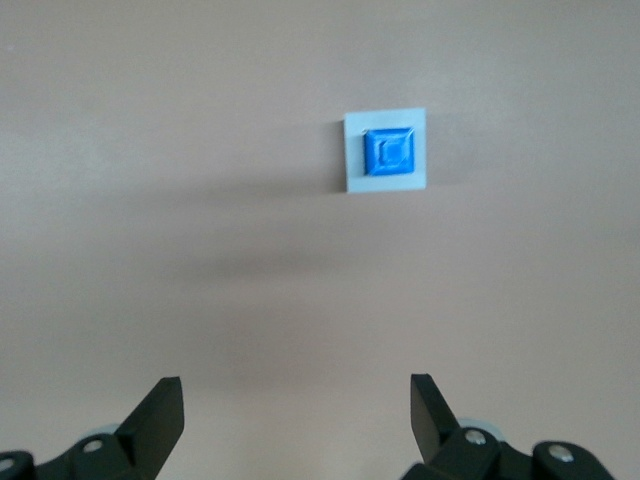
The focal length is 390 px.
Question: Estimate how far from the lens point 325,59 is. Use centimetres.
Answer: 50 cm

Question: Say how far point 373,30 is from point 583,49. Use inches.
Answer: 11 in

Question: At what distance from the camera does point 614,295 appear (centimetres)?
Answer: 54 cm

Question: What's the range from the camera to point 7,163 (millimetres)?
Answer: 547 mm

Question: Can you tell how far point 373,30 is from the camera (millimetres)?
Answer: 493 mm

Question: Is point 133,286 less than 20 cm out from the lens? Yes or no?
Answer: no

